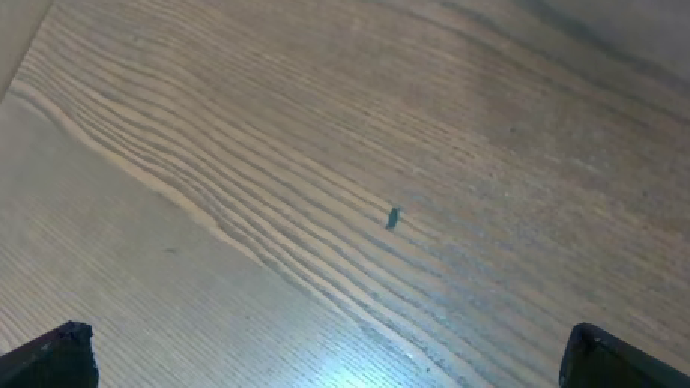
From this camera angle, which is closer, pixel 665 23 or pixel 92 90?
pixel 665 23

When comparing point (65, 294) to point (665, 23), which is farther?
point (65, 294)

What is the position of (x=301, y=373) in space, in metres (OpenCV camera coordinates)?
(-0.029, 0.119, 0.327)

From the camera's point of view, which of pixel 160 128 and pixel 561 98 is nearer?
pixel 561 98

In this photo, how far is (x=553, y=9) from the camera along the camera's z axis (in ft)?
1.02

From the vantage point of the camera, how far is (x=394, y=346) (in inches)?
12.34

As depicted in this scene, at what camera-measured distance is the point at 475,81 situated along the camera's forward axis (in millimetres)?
318

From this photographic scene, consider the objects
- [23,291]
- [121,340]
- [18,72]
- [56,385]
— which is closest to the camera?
[56,385]

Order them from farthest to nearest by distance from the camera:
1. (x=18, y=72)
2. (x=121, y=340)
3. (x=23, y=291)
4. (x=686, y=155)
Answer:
(x=18, y=72), (x=23, y=291), (x=121, y=340), (x=686, y=155)

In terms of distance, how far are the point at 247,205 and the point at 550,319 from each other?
0.21m

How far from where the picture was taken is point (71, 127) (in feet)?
1.30

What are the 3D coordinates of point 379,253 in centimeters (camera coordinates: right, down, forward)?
(2.2, 3.8, 32.2)

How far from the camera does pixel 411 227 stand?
1.044 ft

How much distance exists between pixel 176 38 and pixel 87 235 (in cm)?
17.4

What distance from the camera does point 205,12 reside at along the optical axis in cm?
37.7

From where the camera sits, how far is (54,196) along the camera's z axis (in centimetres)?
39.5

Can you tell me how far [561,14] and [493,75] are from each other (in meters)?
0.06

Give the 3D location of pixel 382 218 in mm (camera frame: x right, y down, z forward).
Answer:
(24, 16, 324)

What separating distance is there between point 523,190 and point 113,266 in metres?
0.30

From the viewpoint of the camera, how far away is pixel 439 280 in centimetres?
31.1

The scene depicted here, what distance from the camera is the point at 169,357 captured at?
0.35 meters

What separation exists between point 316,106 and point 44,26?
27.3 cm

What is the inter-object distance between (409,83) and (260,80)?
0.361ft
